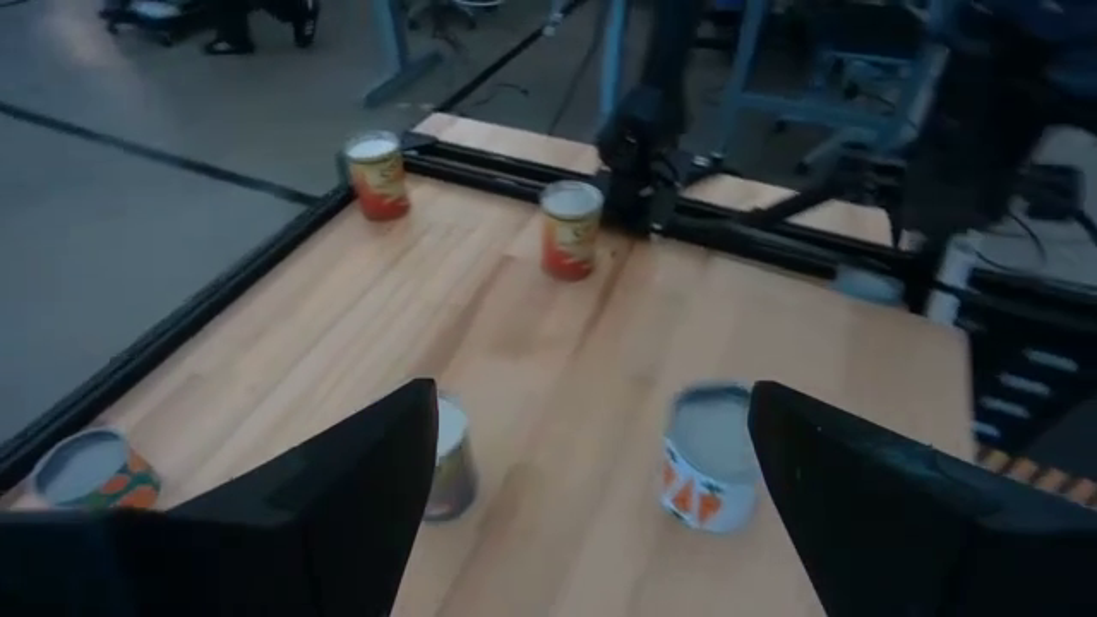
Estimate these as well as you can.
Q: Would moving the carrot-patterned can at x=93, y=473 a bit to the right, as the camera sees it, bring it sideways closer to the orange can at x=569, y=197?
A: yes
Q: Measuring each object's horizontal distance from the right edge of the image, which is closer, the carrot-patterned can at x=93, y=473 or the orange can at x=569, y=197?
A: the orange can
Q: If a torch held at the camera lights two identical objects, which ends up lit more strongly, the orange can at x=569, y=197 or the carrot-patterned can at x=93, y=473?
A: the carrot-patterned can
